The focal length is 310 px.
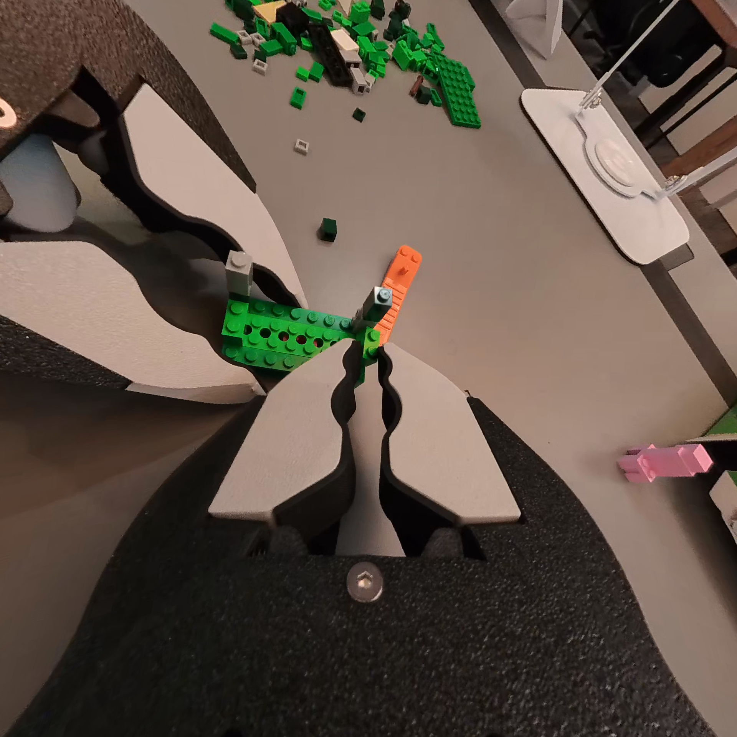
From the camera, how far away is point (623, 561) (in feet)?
0.625

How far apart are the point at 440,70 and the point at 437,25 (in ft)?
0.330

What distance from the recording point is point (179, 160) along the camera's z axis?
9.7 cm

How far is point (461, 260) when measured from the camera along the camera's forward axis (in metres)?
0.224

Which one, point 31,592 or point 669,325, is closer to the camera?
point 31,592

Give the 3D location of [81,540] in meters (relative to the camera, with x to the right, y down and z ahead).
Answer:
(-0.102, 0.061, 0.110)

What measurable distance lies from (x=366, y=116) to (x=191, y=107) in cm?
18.3

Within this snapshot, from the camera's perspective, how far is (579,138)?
1.117ft

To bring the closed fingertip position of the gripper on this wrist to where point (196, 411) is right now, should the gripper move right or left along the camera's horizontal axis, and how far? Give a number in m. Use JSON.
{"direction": "left", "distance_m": 0.075}

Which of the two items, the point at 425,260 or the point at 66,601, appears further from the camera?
the point at 425,260

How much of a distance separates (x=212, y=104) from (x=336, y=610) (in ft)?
0.847

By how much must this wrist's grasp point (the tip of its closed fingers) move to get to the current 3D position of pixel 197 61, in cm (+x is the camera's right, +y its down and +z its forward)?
(-10.7, -18.3, 5.0)

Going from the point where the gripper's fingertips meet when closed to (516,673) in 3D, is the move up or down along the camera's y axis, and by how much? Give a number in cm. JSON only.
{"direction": "down", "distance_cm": 5.0}

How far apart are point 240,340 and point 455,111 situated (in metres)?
0.286

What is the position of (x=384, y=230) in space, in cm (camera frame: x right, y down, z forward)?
(1.1, -9.2, 20.6)

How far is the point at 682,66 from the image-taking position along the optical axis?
156.9cm

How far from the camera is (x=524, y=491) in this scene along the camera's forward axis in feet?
0.223

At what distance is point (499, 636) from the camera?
44 millimetres

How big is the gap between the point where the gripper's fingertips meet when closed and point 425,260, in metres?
0.100

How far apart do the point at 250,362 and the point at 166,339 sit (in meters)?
0.038

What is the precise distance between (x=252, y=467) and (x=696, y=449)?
25.5cm

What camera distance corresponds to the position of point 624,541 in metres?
0.196

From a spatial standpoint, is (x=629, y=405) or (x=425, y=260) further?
(x=629, y=405)

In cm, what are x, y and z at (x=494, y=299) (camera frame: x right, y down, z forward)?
(9.1, -5.0, 22.2)

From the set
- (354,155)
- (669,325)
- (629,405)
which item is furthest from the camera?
(669,325)

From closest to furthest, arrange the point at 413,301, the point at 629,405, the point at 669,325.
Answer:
the point at 413,301 < the point at 629,405 < the point at 669,325

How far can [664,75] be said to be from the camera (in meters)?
1.600
